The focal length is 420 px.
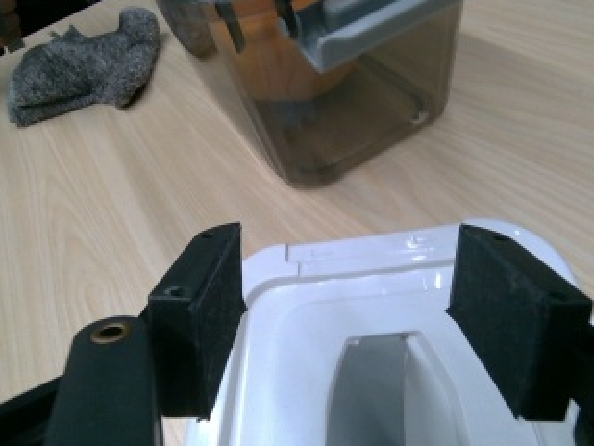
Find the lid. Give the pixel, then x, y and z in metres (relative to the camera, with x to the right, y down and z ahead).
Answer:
[381,281], at (0.041, 0.029, 0.203)

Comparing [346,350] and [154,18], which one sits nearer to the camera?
[346,350]

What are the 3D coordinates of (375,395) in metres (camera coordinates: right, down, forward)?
(0.026, 0.058, 0.139)

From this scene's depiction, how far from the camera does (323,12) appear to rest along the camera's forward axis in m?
0.169

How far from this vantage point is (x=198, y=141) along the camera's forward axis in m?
0.326

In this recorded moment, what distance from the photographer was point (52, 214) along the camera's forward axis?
1.025ft

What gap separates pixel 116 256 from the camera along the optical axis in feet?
0.879

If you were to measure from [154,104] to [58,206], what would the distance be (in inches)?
4.87

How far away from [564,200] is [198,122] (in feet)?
0.870

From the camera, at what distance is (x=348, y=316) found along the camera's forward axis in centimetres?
19.1

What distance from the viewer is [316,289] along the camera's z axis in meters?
0.207

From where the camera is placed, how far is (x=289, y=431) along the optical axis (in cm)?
16.2

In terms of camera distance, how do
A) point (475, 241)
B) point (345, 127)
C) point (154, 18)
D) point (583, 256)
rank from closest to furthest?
point (475, 241)
point (583, 256)
point (345, 127)
point (154, 18)

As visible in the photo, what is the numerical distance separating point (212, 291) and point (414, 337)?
5.19 inches

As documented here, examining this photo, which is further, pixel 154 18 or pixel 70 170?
pixel 154 18

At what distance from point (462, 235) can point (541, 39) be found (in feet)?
0.951

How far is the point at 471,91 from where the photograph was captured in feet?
0.940

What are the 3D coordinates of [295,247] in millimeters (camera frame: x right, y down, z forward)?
(-1, 13, 225)
